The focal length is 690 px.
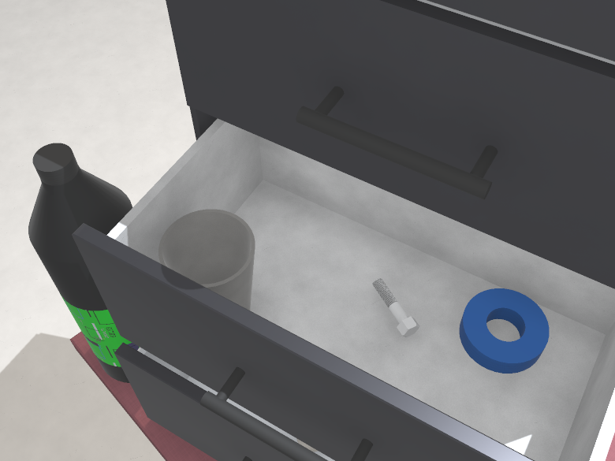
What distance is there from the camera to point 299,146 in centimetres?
50.0

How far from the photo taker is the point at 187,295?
446mm

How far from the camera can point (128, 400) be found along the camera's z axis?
0.73 meters

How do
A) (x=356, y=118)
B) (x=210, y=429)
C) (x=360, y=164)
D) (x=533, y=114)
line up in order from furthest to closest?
(x=210, y=429) > (x=360, y=164) > (x=356, y=118) > (x=533, y=114)

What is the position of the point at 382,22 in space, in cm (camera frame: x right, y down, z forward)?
(4.1, -11.5, 37.9)

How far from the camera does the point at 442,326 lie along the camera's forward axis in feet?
1.95

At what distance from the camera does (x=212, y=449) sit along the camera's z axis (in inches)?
26.11

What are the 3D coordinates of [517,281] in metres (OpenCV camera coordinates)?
(0.183, 0.045, 0.600)

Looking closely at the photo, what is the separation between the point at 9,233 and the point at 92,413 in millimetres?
543

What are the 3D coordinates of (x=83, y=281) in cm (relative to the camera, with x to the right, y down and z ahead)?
(-18.9, 4.3, 58.4)

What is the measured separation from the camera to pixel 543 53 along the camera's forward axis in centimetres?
34.3

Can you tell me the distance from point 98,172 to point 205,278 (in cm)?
129.1

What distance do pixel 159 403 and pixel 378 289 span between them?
231 mm

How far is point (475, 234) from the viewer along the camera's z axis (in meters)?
0.58

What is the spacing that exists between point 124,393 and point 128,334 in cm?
18.8

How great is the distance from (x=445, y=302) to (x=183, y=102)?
1.49m

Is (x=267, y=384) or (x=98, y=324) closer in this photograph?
(x=267, y=384)

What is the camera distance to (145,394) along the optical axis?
2.120ft

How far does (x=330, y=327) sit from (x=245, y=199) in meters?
0.16

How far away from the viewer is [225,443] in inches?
24.37

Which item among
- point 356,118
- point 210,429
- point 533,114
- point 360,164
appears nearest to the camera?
point 533,114

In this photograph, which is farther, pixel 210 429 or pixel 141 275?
pixel 210 429
